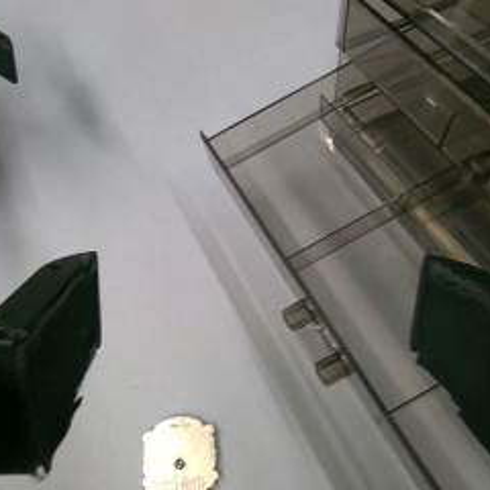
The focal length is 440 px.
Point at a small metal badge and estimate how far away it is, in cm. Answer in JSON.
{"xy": [180, 439], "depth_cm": 20.5}
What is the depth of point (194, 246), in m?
0.257
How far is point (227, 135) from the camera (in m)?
0.220
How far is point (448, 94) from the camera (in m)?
0.172
